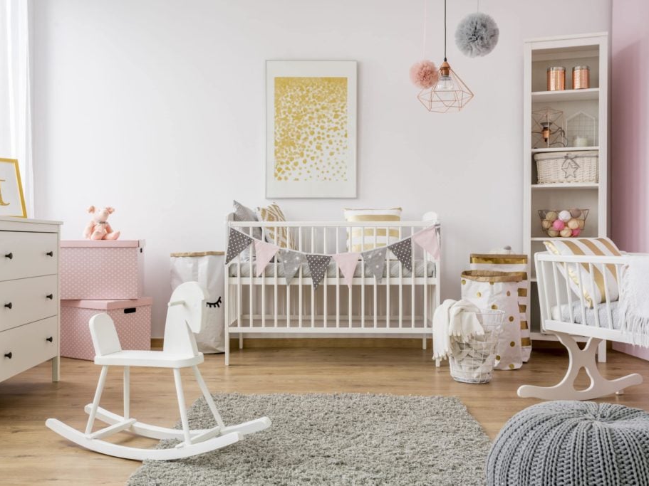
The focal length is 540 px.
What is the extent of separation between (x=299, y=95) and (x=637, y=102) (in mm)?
1860

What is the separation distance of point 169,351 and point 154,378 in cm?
92

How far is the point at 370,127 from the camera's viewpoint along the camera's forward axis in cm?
327

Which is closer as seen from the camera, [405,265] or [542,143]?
[405,265]

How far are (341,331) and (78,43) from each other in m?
2.35

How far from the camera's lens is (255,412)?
188 centimetres

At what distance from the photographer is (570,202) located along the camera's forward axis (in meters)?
3.26

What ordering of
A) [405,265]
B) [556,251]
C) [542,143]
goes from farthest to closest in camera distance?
[542,143], [405,265], [556,251]

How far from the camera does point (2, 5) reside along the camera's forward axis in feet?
9.60

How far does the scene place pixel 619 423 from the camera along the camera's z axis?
1.11 metres

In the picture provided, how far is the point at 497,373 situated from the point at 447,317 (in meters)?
0.42

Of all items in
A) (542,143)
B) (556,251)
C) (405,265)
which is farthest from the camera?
(542,143)

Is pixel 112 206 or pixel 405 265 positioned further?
pixel 112 206

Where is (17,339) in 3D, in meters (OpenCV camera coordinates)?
(-1.16, 0.37, 2.03)

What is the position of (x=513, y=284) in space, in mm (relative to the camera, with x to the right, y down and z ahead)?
(924, 206, 2672)

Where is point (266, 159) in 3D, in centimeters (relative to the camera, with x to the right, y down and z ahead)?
(-35, -50, 326)

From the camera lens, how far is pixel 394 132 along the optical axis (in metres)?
3.27

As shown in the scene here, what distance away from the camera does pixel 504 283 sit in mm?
2656

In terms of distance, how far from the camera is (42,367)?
268 cm

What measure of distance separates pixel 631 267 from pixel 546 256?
36 cm

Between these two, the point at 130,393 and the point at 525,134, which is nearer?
the point at 130,393

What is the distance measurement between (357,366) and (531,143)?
1.67 metres

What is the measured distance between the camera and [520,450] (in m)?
1.08
